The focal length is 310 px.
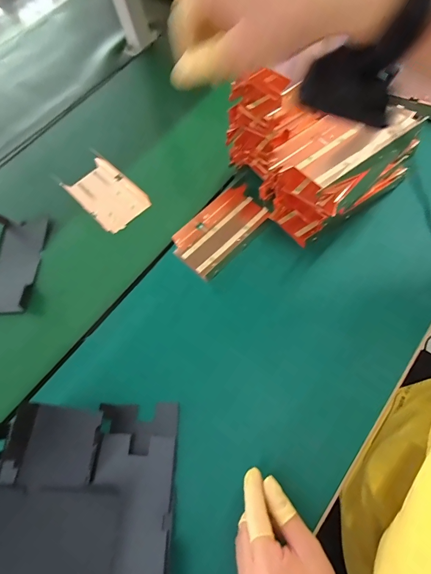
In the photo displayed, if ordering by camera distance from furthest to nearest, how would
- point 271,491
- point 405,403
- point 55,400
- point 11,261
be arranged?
1. point 11,261
2. point 405,403
3. point 55,400
4. point 271,491

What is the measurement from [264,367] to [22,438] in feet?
0.975

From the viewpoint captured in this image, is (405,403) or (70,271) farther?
(70,271)

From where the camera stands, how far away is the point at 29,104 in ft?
2.148

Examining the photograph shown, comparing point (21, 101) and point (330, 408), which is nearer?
point (330, 408)

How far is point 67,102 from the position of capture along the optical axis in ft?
2.086

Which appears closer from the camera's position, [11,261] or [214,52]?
[214,52]

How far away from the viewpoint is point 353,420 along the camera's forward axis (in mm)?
386

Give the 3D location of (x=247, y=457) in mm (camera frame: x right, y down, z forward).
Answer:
(38, 201, 364)

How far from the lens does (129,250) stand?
2.408ft

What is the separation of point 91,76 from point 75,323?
0.516 metres

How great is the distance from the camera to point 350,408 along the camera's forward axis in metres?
0.392

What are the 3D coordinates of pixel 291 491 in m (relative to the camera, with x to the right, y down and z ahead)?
(0.085, 0.229, 0.345)

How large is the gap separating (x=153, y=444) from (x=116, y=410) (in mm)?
62

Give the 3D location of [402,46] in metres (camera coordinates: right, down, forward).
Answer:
(0.110, -0.142, 0.182)

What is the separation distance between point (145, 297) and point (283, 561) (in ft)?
1.316

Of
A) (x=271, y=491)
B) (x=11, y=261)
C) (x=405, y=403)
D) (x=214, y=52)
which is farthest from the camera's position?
(x=11, y=261)

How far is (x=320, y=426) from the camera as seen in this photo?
15.27 inches

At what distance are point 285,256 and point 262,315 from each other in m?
0.091

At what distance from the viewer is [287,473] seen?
357 mm

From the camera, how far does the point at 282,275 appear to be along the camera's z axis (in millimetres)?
445

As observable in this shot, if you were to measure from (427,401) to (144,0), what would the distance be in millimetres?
1004

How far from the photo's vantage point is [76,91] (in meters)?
0.636
